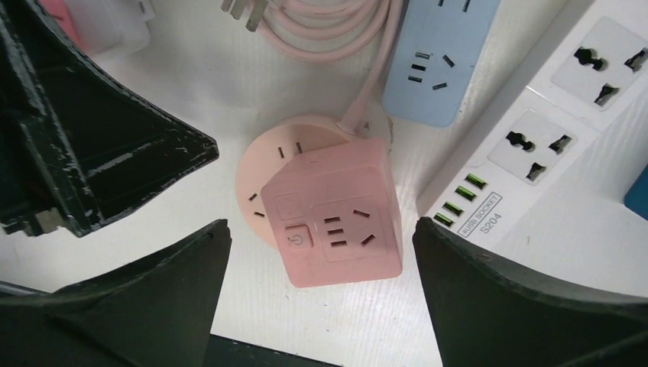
Side of the light blue plastic power strip @ 446,24 with respect to the end effector: left or right? Right
Side of the white power strip @ 579,79 with respect to the end effector: left or right? Right
How far does the TCP still need to travel forward to reach the level of the white power strip @ 579,79 in metres? About 0.066 meters
What is the depth value of the light blue plastic power strip @ 446,24 in metres? About 0.171 meters
